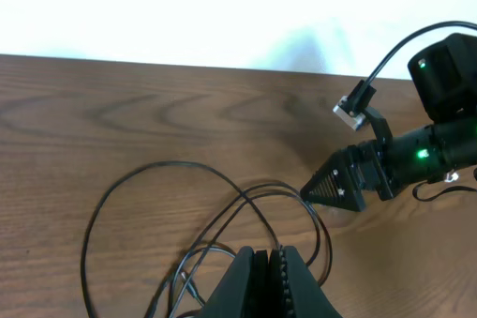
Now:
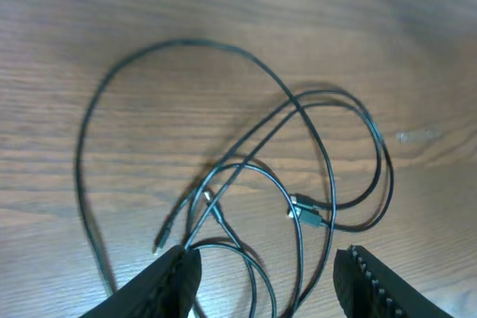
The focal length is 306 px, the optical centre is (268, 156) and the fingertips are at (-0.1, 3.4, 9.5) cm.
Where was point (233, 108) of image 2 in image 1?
[199, 207]
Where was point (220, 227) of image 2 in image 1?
[195, 301]
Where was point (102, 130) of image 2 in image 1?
[101, 236]
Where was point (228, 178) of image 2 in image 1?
[197, 260]
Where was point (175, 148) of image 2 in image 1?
[156, 242]
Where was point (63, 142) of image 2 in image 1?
[72, 248]
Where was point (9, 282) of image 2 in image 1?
out of view
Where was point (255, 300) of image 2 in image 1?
out of view
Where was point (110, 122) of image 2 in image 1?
[106, 229]
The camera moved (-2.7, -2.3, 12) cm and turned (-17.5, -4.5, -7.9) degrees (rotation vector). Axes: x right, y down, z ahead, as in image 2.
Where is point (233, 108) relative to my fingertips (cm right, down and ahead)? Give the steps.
Match in image 1: (199, 207)
Lens distortion: small
Without the rotation = (199, 207) rotated by (17.5, 4.5, 7.9) degrees = (224, 105)
Disparity in x = 224 - 233 = -9 px, too small to triangulate
Depth ≈ 32.6 cm
Right of the camera = (x - centre x) × depth / focal length = (233 - 268) × 32.6 / 306 = -3.7 cm
Down from the camera = (y - centre y) × depth / focal length = (108 - 156) × 32.6 / 306 = -5.1 cm
Offset = (right, down, depth) - fingertips = (-3.7, -5.1, 32.6) - (-0.1, 3.4, 9.5) = (-3.6, -8.5, 23.1) cm
Between the fingers? no
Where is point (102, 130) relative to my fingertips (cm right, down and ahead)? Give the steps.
Match in image 1: (101, 236)
Lens distortion: small
Without the rotation = (101, 236) rotated by (17.5, 4.5, 7.9) degrees = (131, 119)
Disparity in x = 131 - 102 = 29 px
Pixels from centre = 131 - 268 = -137 px
Depth = (focal length × move right - pixels from centre × move ahead) / disparity = (306 × (-2.7) - (-137) × 12) / 29 = (-826.2 - (-1644)) / 29 = 817.8 / 29 = 28.2 cm
Right of the camera ≈ -15.5 cm
Down from the camera ≈ -2.3 cm
Offset = (right, down, depth) - fingertips = (-15.5, -2.3, 28.2) - (-0.1, 3.4, 9.5) = (-15.4, -5.7, 18.7) cm
Between the fingers? no
